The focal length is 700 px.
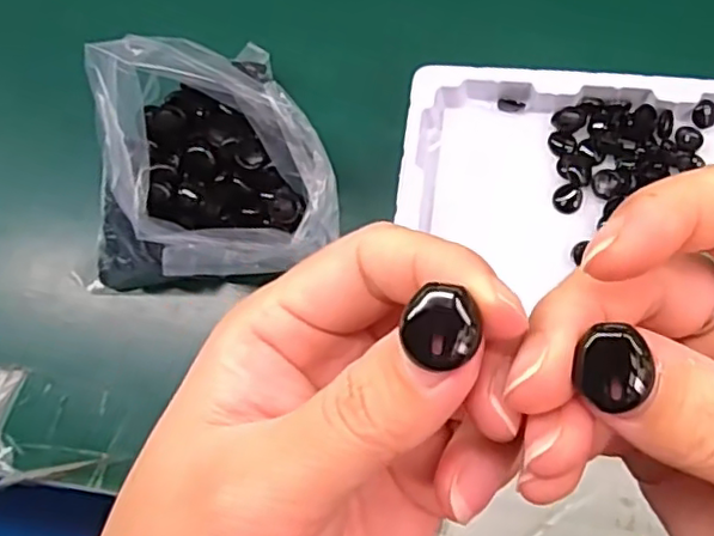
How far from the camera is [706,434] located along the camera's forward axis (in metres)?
0.123

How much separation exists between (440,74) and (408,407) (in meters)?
0.264

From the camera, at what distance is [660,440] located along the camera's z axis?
4.98 inches

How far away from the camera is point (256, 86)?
1.034 feet

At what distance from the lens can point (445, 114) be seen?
379 mm

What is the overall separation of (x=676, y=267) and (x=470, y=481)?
0.208 ft

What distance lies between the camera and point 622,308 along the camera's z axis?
0.140m

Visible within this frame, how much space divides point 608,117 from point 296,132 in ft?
0.546

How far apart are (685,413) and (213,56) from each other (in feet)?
0.876

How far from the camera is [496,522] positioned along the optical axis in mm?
331

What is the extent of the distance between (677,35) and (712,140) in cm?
11.5

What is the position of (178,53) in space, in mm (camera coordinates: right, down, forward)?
(-77, -96, 316)

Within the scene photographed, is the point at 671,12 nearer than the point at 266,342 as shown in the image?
No

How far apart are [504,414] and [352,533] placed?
6.4 centimetres

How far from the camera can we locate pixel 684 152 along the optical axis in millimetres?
343

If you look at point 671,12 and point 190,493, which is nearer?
point 190,493

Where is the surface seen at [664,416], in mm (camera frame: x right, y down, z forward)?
(56, 27, 126)

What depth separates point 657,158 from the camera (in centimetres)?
34.3

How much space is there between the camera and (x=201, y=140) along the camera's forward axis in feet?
1.220

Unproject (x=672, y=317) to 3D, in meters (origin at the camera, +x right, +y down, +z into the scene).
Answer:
(0.070, 0.011, 0.149)
